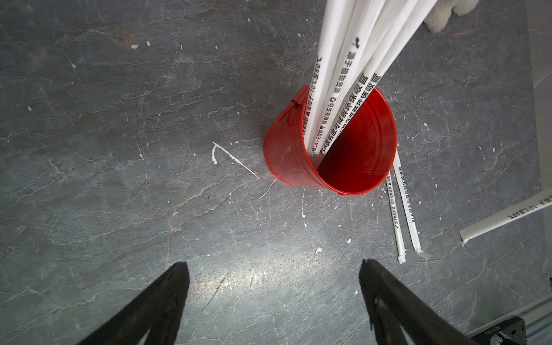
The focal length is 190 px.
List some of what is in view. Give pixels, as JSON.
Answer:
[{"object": "red can", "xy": [286, 161]}]

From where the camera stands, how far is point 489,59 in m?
0.422

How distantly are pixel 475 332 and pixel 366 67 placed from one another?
0.545 metres

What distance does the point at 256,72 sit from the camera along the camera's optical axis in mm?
254

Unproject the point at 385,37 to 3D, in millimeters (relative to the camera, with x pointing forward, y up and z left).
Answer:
(94, 58, -53)

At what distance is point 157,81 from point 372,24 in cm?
22.0

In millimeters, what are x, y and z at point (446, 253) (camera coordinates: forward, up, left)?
(351, -151, -310)

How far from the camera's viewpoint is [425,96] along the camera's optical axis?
35.2 centimetres

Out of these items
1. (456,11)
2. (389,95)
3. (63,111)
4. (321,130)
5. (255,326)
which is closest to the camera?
(321,130)

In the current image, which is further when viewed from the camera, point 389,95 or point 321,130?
point 389,95

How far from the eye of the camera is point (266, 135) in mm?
247

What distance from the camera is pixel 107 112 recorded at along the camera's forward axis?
201 millimetres

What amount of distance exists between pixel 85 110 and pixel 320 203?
0.942ft

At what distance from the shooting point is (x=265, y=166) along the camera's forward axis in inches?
9.91

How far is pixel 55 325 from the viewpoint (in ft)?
0.596

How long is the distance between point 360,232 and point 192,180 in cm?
25.0

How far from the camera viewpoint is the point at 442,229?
0.350 meters

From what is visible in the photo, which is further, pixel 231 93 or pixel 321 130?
pixel 231 93
